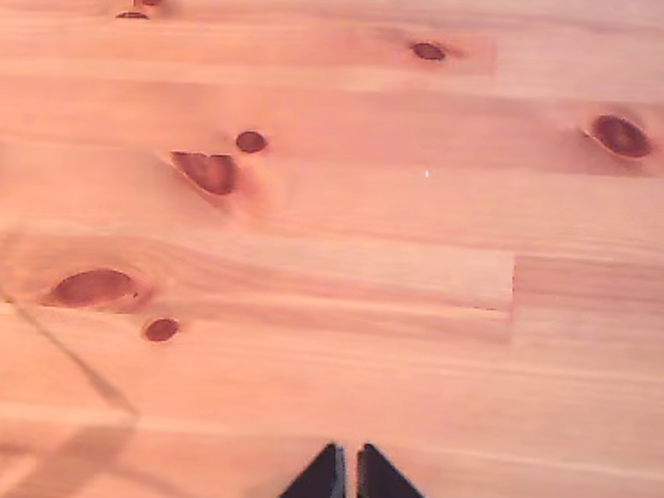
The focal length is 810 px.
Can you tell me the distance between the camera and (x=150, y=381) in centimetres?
34.3

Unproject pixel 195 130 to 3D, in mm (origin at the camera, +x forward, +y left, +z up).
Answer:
(425, 70, 60)

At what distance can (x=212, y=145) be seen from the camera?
0.418 metres

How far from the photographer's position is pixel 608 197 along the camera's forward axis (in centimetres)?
37.9

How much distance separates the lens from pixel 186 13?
477 millimetres

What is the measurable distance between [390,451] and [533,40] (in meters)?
0.243

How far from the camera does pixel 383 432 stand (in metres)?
0.322

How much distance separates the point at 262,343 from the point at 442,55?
0.193 meters

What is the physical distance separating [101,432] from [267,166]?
0.151m

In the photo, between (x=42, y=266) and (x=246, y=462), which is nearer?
(x=246, y=462)

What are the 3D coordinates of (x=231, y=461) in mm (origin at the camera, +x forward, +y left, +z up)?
(320, 40, -84)

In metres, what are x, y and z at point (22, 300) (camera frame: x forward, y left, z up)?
(0.373, 0.141, -0.024)

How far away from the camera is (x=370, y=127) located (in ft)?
1.364

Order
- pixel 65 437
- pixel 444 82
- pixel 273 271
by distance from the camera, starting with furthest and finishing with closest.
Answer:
1. pixel 444 82
2. pixel 273 271
3. pixel 65 437

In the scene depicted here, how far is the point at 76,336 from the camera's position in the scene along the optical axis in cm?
36.0

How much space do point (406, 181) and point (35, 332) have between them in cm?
18.4

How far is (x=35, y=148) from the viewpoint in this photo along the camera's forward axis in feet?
1.399

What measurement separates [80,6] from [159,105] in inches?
3.94

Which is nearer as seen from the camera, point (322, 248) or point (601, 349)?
point (601, 349)

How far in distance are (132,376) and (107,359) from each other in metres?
0.015

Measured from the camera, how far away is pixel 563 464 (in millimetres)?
308

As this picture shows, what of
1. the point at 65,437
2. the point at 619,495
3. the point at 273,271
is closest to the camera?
the point at 619,495
